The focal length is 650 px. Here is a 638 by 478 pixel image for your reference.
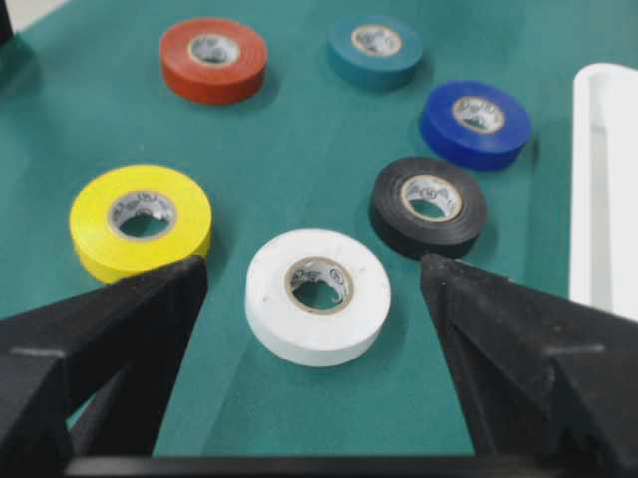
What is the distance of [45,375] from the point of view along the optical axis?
0.08 meters

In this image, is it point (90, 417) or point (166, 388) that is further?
point (166, 388)

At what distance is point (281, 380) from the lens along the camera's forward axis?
1.068 ft

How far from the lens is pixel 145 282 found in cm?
12.7

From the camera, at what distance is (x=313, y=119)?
0.45 metres

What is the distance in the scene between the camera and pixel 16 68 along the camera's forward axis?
0.44 metres

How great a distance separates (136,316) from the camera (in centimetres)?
11.2

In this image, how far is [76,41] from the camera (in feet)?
1.53

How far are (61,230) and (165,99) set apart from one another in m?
0.13

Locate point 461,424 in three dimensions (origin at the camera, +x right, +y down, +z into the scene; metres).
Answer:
(0.073, 0.088, 0.324)

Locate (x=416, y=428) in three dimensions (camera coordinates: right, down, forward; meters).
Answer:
(0.050, 0.089, 0.319)

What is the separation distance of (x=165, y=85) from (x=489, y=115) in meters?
0.23

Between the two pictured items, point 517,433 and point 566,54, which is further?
point 566,54

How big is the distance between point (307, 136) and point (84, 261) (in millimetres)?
172

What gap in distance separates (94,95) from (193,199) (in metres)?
0.13

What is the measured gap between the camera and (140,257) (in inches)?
13.23

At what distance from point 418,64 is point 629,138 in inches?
6.56

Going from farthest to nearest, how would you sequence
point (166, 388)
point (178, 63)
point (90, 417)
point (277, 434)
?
point (178, 63)
point (277, 434)
point (166, 388)
point (90, 417)

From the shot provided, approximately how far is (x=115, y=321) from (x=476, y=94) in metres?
0.41

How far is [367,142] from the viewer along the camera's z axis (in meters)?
0.44

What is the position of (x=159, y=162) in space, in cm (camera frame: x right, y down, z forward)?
(-9.7, -5.4, 40.5)

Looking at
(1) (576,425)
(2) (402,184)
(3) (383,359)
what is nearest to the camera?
(1) (576,425)
